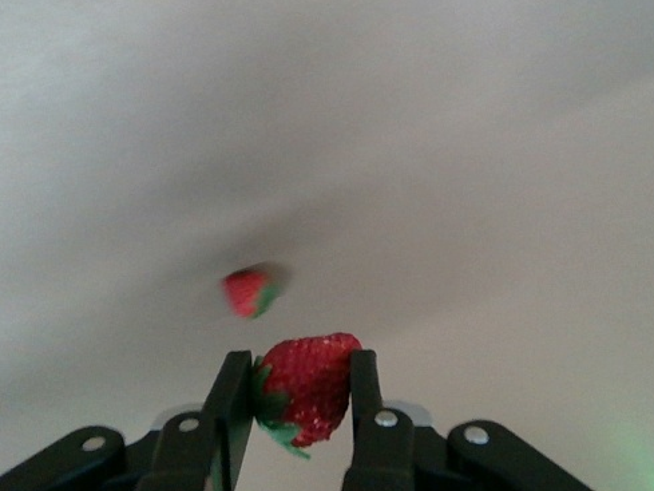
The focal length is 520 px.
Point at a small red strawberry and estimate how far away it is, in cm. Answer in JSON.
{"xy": [249, 288], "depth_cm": 35.8}
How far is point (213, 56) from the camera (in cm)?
29.9
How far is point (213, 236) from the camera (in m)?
0.358
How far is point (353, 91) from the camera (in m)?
0.306
